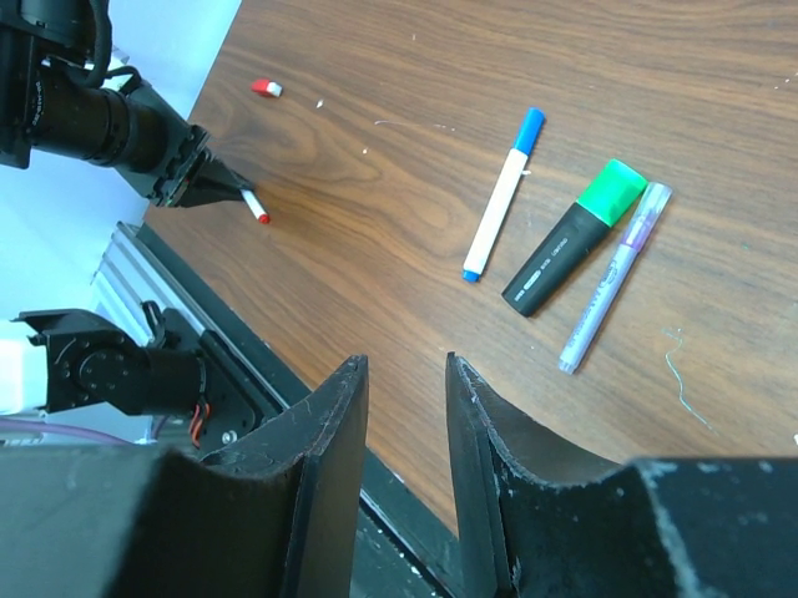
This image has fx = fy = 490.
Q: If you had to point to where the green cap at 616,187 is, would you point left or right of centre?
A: Right.
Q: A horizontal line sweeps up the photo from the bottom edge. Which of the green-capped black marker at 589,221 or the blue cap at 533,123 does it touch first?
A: The green-capped black marker.
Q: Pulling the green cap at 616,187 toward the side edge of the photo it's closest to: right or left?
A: Right.
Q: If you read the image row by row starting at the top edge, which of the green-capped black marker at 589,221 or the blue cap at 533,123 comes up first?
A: The blue cap.
